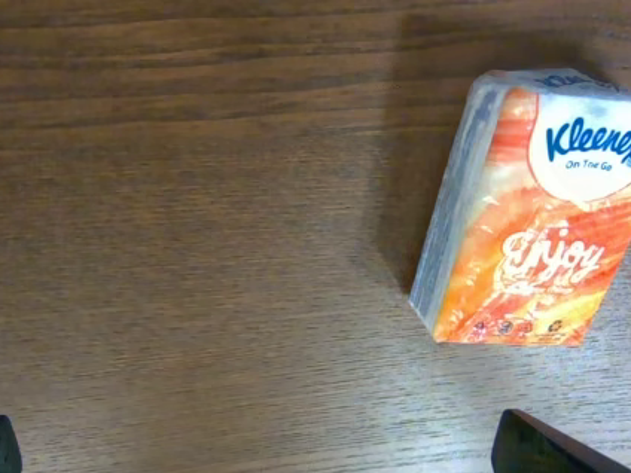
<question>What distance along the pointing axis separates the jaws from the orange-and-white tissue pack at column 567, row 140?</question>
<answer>49 millimeters.</answer>
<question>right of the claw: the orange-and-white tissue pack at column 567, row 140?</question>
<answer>Yes.</answer>
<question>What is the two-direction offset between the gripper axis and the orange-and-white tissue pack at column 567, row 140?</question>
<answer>Right by 77 millimeters, then up by 49 millimeters.</answer>
